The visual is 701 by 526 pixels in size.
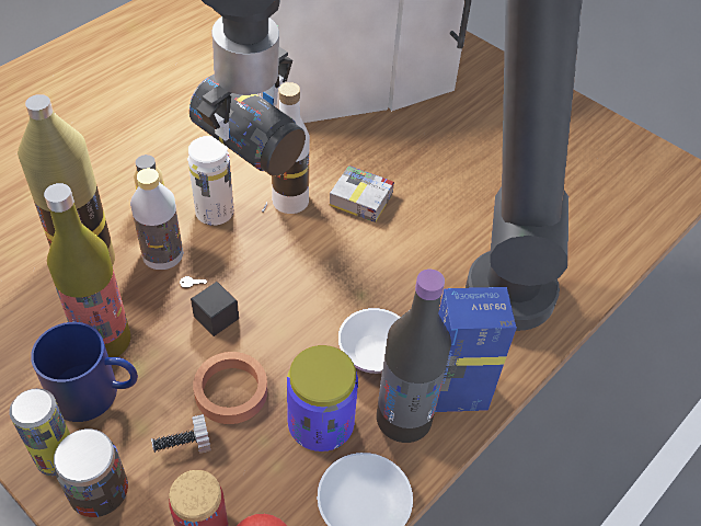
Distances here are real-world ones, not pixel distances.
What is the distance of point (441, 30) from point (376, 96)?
0.532 feet

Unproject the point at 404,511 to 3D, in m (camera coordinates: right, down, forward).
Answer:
(0.067, 0.305, 1.047)

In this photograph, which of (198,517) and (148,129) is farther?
(148,129)

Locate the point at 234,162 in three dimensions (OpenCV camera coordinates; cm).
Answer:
(-19.7, -17.1, 144.4)

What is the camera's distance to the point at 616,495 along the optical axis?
6.683ft

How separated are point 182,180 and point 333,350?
1.648 ft

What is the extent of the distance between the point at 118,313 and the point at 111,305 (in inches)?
1.25

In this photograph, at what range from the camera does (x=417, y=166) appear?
1459 mm

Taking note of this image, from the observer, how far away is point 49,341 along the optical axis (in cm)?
110.1

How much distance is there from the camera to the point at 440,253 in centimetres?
133.7

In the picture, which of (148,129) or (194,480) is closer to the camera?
(194,480)

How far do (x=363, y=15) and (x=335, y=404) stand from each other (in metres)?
0.670

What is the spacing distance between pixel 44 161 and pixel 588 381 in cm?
159.8

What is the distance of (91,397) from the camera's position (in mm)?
1089

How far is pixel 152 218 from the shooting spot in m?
1.201

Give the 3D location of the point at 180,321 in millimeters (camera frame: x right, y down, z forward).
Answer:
(-248, 85, 1231)

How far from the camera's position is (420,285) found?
0.912 meters

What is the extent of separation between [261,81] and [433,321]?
1.149 ft

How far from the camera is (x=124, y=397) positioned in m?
1.148

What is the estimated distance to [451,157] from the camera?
147.6 cm
